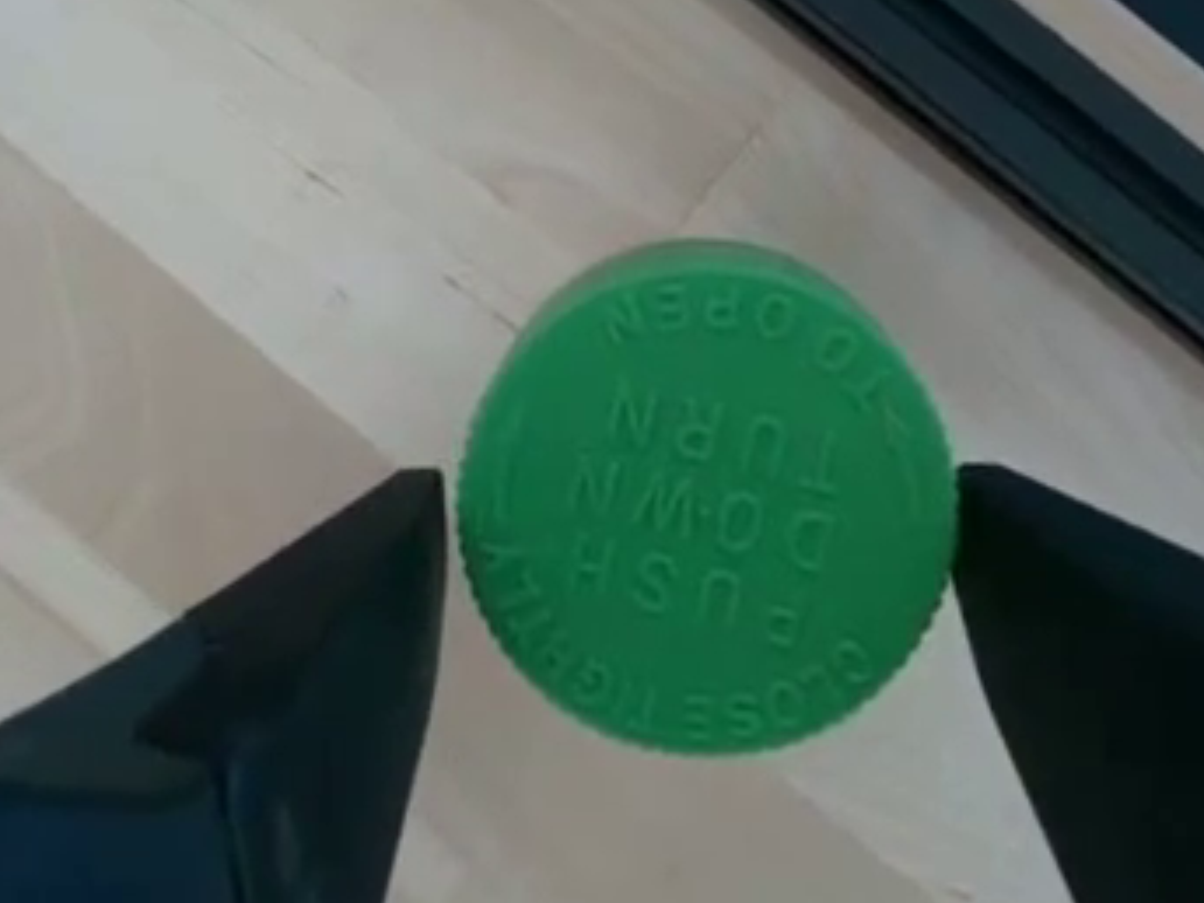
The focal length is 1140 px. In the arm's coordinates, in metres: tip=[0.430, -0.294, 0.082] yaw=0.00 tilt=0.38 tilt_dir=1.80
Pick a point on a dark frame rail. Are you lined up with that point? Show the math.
Dark frame rail: at (1055, 159)
Spot straight below the gripper: (710, 523)
Gap right in the picture ≈ 0.053 m
Gap up in the picture ≈ 0.045 m
Picture right, in the arm's axes = (cos(yaw), sin(yaw)) = (cos(0.00), sin(0.00)) = (1.000, 0.000)
Picture up, in the arm's axes = (-sin(yaw), cos(yaw)) = (0.000, 1.000)
Move = gap right × picture right + gap up × picture up = 0.053 × (1.000, 0.000) + 0.045 × (0.000, 1.000) = (0.053, 0.045) m
Target = tip + move = (0.430, -0.294) + (0.053, 0.045) = (0.483, -0.249) m
Distance to move = √(0.053² + 0.045²) = 0.070 m
Lined up (within 0.02 m)? 0.070 ≥ 0.02, so no
